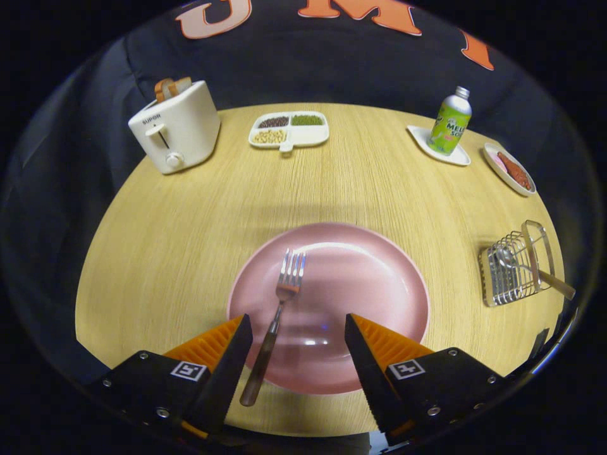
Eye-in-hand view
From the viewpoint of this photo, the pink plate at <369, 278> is 22 cm away.
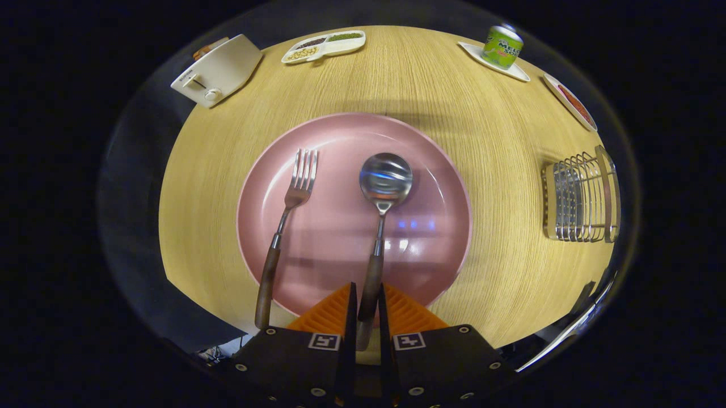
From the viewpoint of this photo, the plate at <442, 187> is 15 cm away.
